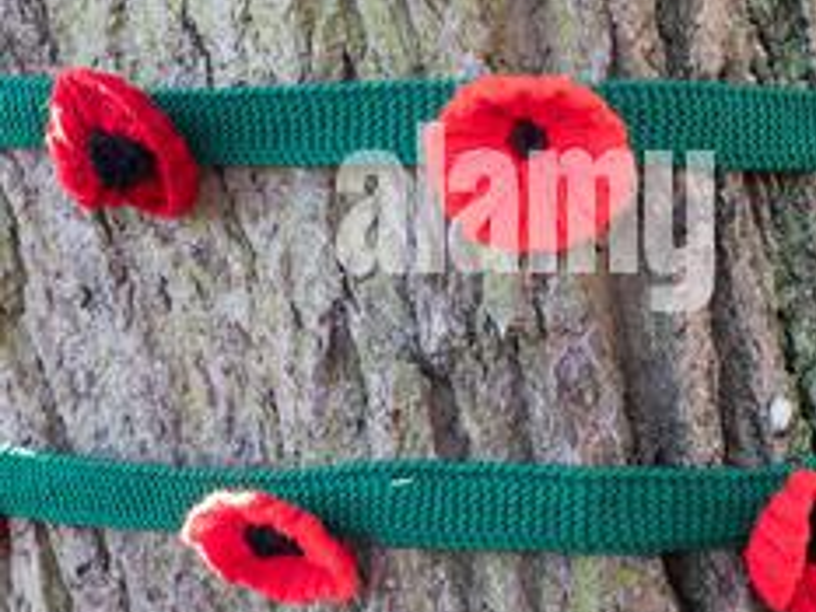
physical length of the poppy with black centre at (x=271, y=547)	7.2 centimeters
